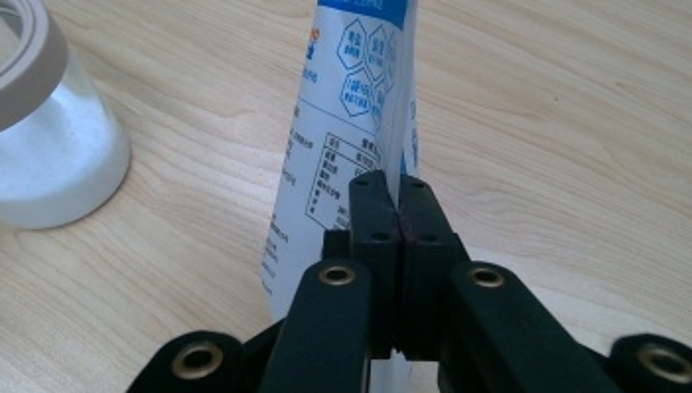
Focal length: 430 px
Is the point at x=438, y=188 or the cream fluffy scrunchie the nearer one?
cream fluffy scrunchie not found

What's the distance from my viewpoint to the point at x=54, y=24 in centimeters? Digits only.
17.7

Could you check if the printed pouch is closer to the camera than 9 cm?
no

